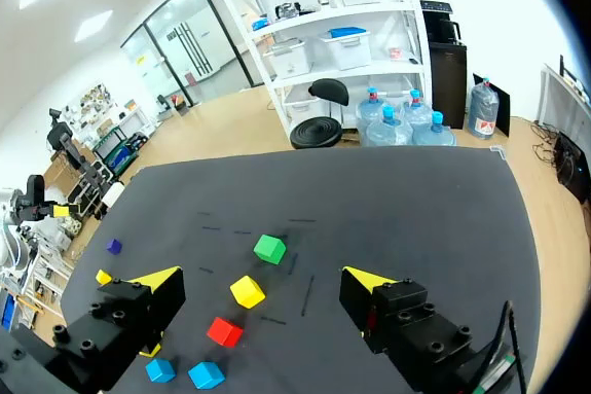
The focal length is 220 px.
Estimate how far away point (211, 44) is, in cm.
284.6
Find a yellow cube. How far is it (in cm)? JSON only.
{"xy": [246, 289], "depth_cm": 26.3}
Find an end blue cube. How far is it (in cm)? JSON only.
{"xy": [113, 247], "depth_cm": 46.7}
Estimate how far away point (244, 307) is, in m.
0.28
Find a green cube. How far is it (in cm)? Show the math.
Pixel: (270, 248)
Edges: (257, 242), (283, 255)
Apparent size = sqrt((283 - 257)^2 + (255 - 242)^2) = 29 px
Real size ≈ 4.2 cm
Distance from the camera = focal length * real size / apparent size = 220 * 4.2 / 29 = 31.9 cm
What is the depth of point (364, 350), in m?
0.18
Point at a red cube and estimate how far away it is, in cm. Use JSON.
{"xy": [223, 330], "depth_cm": 23.2}
